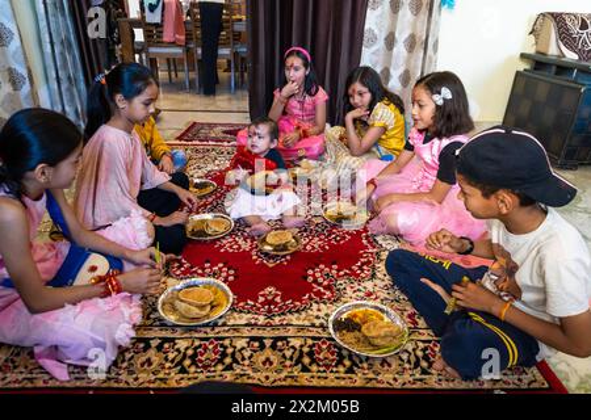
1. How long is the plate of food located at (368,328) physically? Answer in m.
0.22 m
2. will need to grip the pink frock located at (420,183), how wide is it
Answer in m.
0.49 m
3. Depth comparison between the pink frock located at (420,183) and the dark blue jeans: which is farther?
the pink frock
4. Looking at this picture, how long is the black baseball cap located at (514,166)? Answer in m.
0.29 m
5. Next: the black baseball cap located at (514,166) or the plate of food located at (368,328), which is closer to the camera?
the black baseball cap
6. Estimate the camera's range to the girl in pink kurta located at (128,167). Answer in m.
1.92 m
